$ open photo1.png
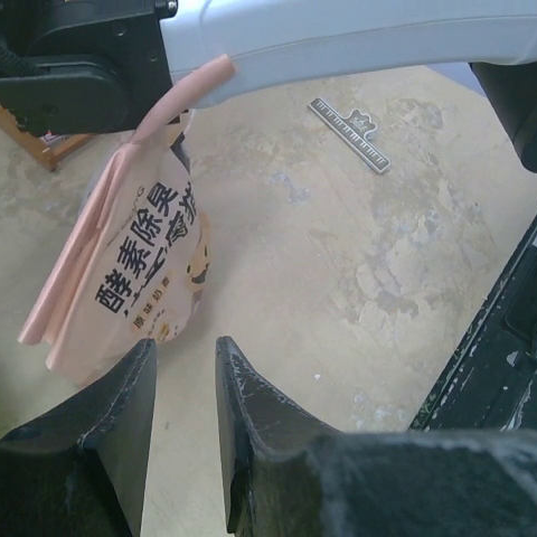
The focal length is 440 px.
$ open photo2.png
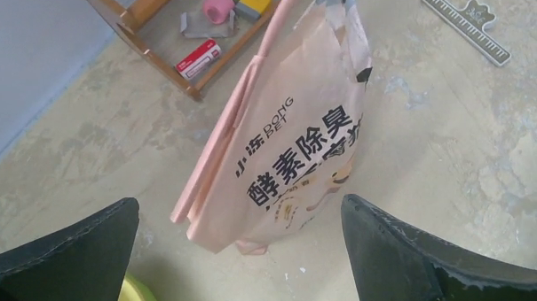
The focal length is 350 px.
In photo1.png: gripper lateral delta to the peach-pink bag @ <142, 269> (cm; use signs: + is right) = -3.6
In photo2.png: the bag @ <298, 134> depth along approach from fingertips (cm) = 9.9
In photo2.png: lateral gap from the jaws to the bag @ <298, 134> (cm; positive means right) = 3.9
